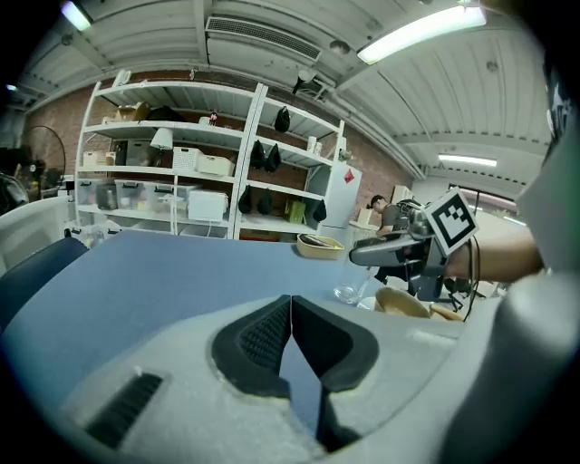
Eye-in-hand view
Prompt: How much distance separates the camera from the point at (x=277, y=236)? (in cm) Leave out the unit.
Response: 206.0

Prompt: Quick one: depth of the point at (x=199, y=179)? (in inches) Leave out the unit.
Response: 59.1

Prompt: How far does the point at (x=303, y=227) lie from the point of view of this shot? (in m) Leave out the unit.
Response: 1.732

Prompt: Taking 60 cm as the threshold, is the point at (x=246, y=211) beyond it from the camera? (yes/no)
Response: yes

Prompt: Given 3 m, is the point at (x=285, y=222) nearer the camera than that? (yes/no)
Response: yes

